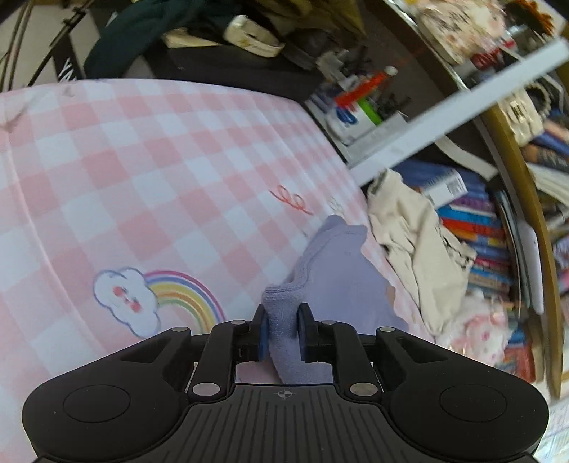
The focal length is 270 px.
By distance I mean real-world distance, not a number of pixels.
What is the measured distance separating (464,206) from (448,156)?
0.113 meters

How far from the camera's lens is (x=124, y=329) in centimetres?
10.9

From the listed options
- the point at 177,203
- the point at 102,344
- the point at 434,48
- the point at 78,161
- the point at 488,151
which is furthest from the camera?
the point at 488,151

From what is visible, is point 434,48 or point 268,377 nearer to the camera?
point 268,377

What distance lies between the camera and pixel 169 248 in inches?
5.96

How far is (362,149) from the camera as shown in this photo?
535 millimetres

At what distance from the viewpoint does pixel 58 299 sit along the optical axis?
0.291 feet

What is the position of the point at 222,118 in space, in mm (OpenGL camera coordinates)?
(-65, 119, -261)

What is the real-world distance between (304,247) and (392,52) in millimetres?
682

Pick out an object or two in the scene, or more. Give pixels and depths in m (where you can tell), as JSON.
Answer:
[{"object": "lavender garment", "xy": [343, 282]}, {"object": "checked bedsheet", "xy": [141, 170], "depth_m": 0.159}]

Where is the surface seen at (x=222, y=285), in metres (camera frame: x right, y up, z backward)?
(-0.040, -0.035, -0.168)

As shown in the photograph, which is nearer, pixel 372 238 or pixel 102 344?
pixel 102 344

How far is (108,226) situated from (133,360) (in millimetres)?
88

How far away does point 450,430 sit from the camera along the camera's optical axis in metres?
0.037

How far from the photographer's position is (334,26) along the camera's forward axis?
343 millimetres

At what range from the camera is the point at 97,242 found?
11.8 cm

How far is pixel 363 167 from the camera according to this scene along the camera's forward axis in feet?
1.577

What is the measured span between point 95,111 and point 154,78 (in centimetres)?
14.3
